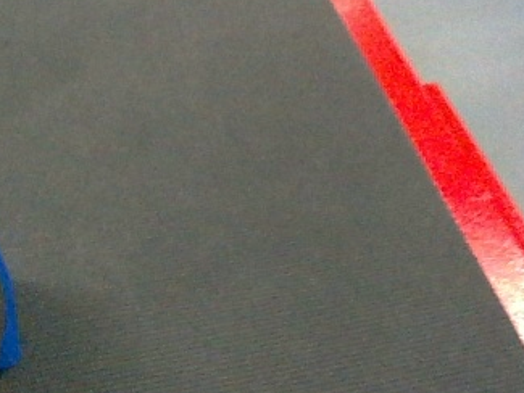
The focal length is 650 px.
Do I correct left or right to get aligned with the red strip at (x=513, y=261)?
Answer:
right
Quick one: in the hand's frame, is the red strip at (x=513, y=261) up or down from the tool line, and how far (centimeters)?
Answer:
13.5 down
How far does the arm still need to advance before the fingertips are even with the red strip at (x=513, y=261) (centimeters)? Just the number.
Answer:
17.0
